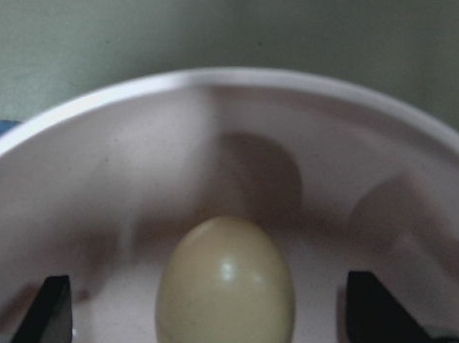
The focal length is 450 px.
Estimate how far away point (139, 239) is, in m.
0.16
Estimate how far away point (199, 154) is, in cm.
15.2
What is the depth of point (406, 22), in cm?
15.7
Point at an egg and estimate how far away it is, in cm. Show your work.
Pixel: (224, 297)
Opposite edges: (159, 286), (292, 286)
Apparent size = 292 − 159 = 133 px
Real size ≈ 4.0 cm
Depth = focal length × real size / apparent size = 450 × 4.0 / 133 = 13.5 cm
